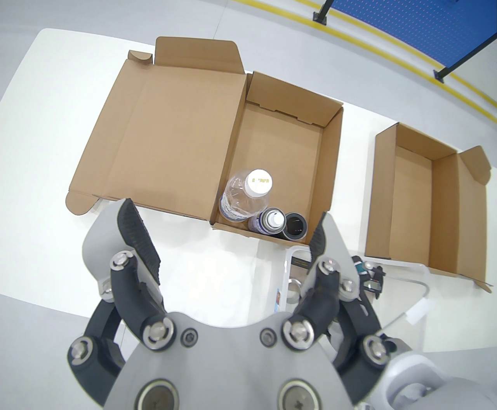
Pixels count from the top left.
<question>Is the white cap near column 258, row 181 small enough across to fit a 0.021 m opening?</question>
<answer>no</answer>
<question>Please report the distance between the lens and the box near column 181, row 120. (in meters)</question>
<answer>0.355 m</answer>
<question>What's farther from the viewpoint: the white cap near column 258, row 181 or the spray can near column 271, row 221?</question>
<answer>the spray can</answer>
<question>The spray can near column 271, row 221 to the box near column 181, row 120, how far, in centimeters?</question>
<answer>25.6 cm</answer>
